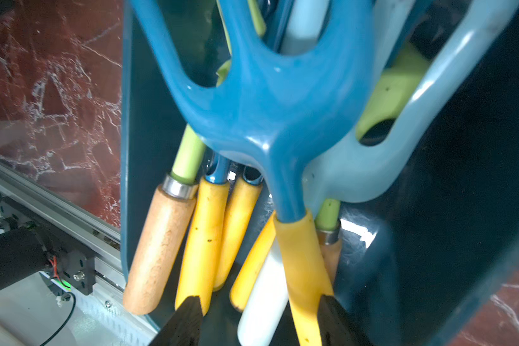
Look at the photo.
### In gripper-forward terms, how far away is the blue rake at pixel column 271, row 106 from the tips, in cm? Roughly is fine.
Still 1 cm.

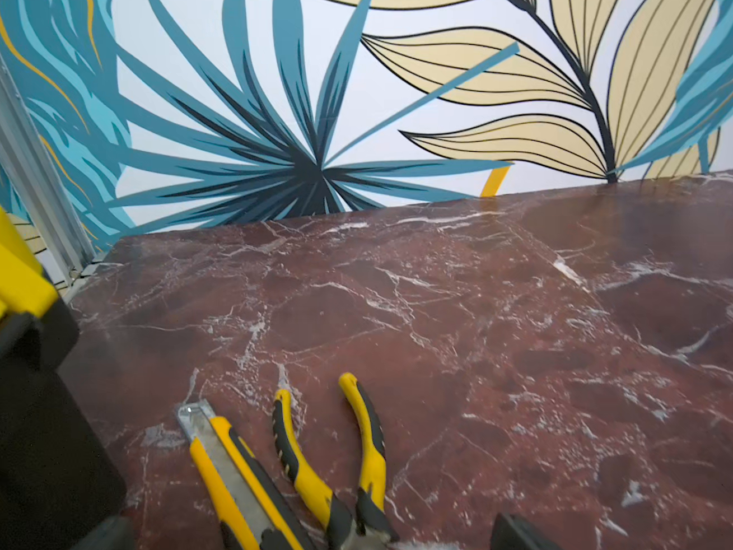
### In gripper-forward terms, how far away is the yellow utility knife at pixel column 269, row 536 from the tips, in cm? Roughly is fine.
Still 5 cm.

